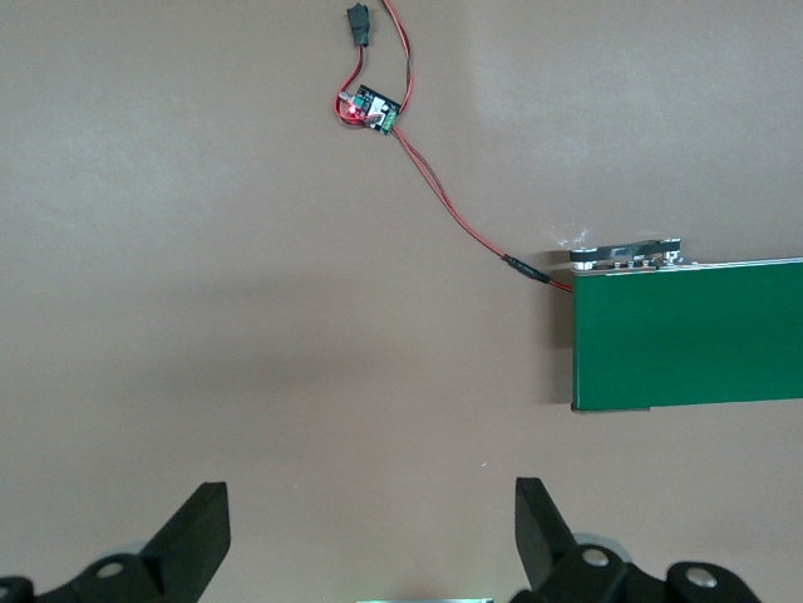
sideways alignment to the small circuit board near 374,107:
0.024 m to the left.
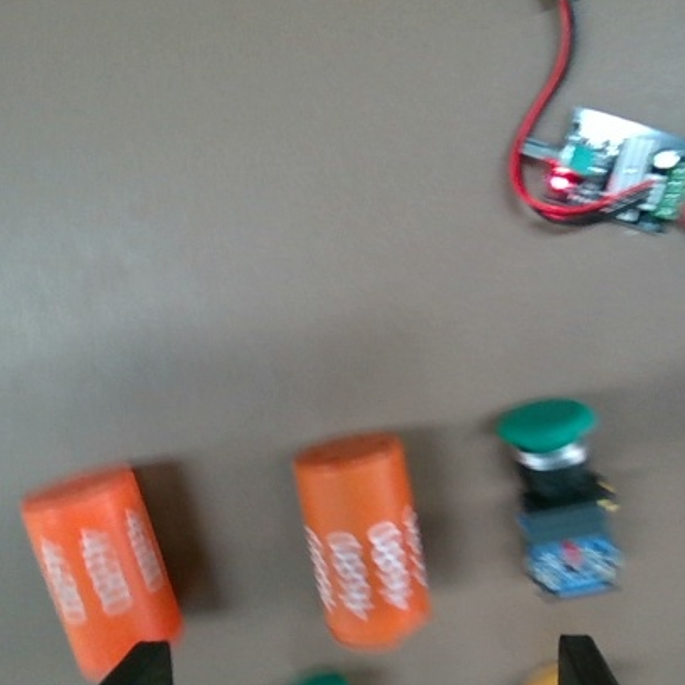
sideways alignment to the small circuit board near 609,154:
0.086 m to the right.
